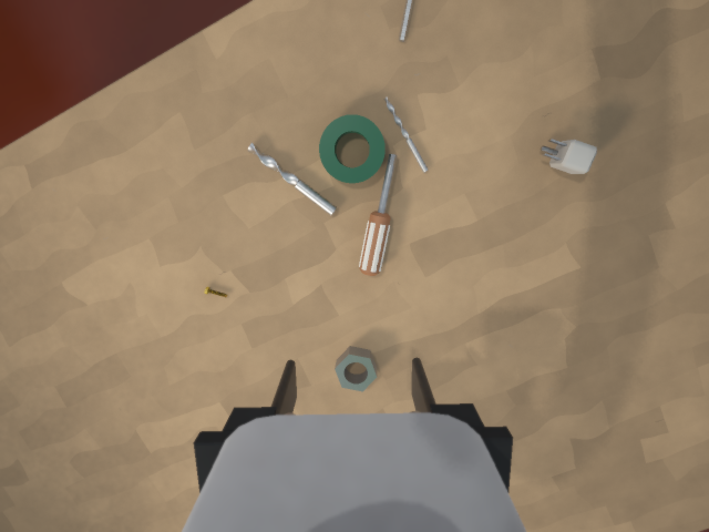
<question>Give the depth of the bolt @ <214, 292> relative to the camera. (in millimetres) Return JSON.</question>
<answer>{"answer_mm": 417}</answer>
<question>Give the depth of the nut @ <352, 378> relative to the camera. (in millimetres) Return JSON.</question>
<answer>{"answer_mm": 427}</answer>
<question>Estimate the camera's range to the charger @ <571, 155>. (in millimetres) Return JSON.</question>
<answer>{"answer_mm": 347}</answer>
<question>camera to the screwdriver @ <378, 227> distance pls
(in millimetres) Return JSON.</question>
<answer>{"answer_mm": 379}</answer>
